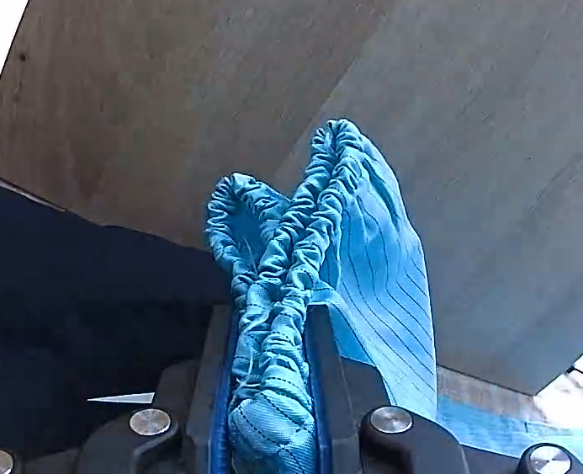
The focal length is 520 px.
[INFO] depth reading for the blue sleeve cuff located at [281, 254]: 124 millimetres
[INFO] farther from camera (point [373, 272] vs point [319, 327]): point [373, 272]
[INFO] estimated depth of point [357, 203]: 137 millimetres
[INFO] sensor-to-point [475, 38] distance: 270 millimetres
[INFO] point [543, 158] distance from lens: 323 millimetres
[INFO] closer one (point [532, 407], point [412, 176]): point [412, 176]
